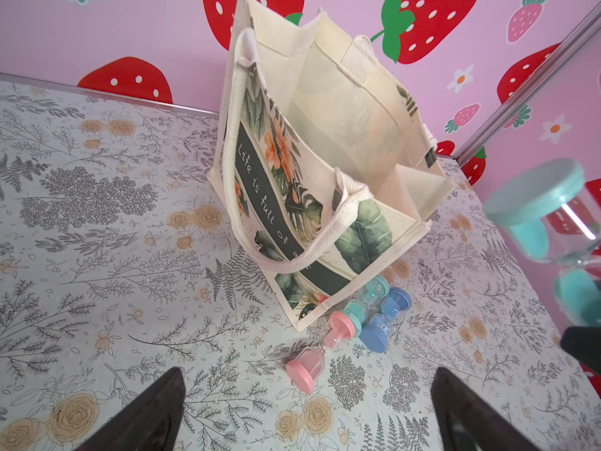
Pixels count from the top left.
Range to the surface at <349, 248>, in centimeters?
~24.0 centimeters
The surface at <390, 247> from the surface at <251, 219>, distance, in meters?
~0.216 meters
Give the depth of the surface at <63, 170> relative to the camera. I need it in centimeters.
~38.8 centimeters
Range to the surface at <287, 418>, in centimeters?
~30.3 centimeters
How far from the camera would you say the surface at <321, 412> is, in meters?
~0.316 meters
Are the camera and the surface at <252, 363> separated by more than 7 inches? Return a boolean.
true
